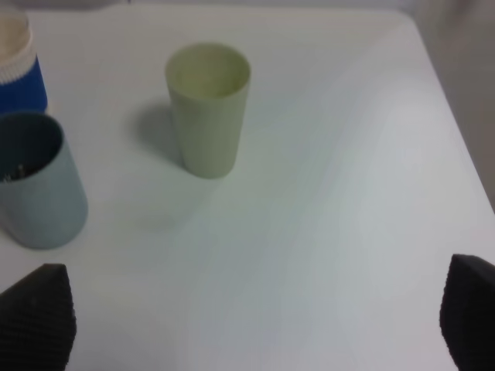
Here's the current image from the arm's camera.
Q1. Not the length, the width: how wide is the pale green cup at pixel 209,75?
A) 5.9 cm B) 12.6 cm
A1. A

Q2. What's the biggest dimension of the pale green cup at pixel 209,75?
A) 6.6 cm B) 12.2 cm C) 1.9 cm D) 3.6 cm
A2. B

